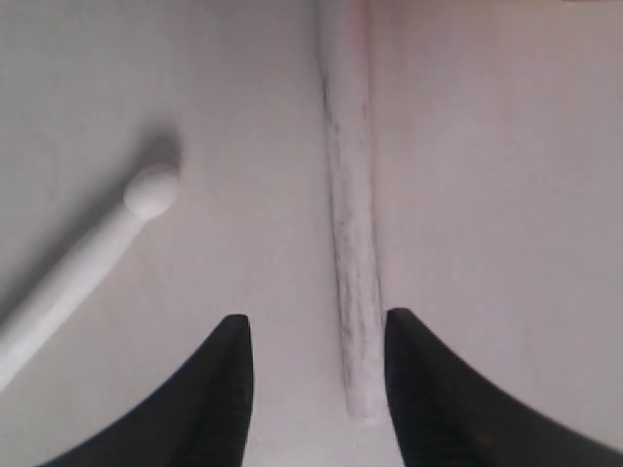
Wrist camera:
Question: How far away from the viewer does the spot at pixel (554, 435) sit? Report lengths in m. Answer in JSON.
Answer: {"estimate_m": 0.066}

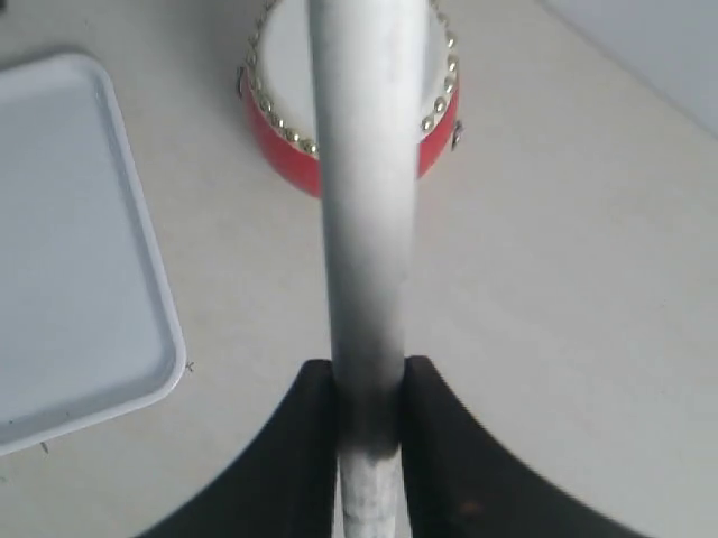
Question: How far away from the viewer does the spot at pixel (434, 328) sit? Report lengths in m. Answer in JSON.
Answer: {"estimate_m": 0.397}

